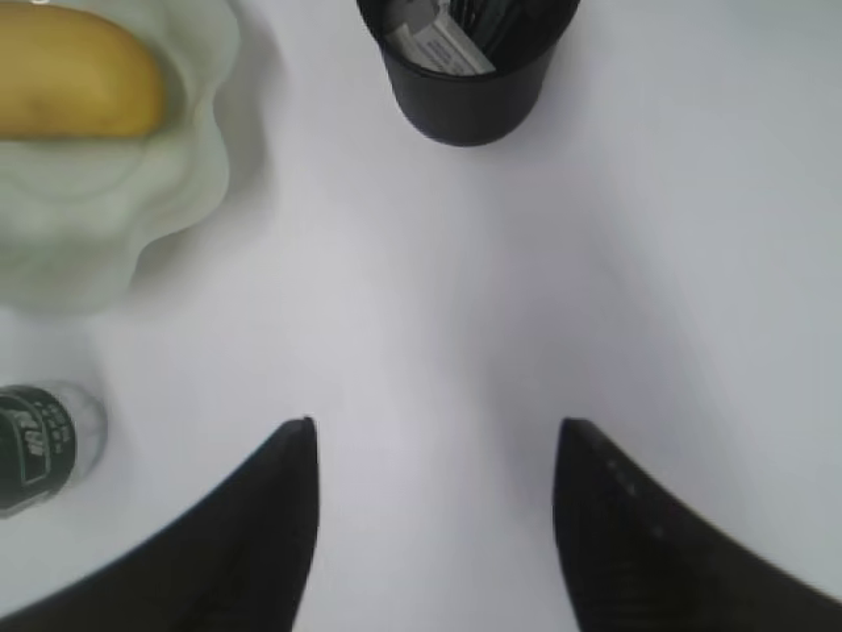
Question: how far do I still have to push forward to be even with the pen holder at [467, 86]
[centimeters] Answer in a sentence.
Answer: The forward distance from the fingertips along the tool axis to the pen holder at [467, 86] is 15.0 cm.

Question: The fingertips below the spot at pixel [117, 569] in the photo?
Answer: No.

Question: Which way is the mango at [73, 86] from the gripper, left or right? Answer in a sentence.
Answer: Relative to my fingers, the mango at [73, 86] is on my left.

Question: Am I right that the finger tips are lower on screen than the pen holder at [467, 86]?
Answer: Yes.

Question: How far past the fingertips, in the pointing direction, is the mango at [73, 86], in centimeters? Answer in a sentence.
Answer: Moving straight along its axis, the tool tip reaches the level of the mango at [73, 86] after 20.8 cm.

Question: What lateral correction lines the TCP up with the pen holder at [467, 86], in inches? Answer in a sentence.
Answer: The lateral shift required before the jaws line up with the pen holder at [467, 86] is 0.5 in to the right.

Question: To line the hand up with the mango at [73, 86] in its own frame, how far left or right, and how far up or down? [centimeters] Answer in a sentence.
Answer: It's 16.2 cm to the left and 5.7 cm up in the gripper's frame.

